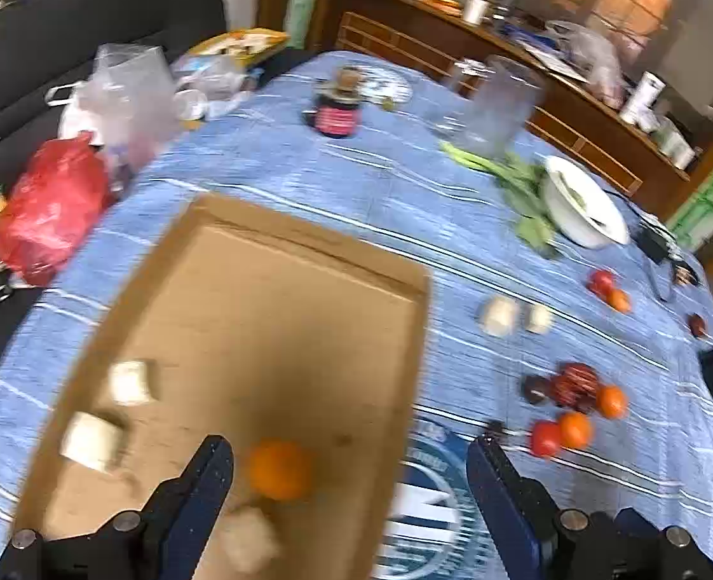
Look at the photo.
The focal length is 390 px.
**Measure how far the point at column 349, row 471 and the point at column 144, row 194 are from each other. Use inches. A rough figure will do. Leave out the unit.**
12

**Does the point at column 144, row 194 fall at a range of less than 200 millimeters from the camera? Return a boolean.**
False

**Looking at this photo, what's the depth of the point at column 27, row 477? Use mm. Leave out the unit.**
142

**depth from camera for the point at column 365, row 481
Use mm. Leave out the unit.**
233

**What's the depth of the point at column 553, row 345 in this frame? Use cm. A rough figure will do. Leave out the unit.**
35

